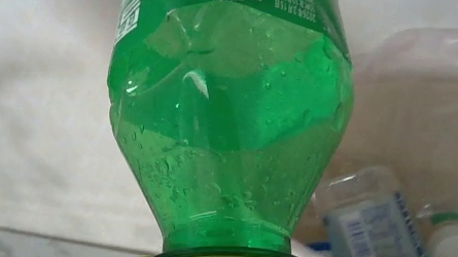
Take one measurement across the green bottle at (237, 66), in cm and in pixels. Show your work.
True size ≈ 5.4 cm
Opposite edges: (110, 66), (350, 66)
Size in the image = 350 - 110 = 240 px
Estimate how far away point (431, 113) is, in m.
0.40
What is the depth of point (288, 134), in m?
0.08
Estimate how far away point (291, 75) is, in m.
0.08
